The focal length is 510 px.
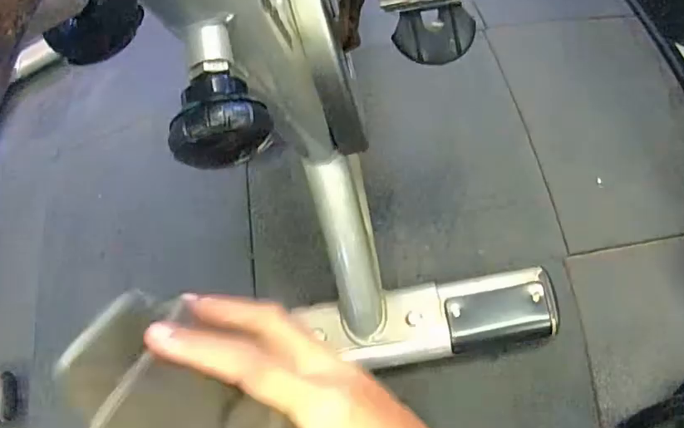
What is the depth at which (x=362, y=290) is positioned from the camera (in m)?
0.651

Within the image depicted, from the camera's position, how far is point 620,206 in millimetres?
777

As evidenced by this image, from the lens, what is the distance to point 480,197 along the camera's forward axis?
817 millimetres

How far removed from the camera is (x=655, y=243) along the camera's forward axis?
0.743m

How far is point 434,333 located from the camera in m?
0.651

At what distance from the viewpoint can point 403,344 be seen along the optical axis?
25.39 inches

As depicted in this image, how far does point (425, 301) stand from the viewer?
2.190ft

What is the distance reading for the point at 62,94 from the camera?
122.8 centimetres
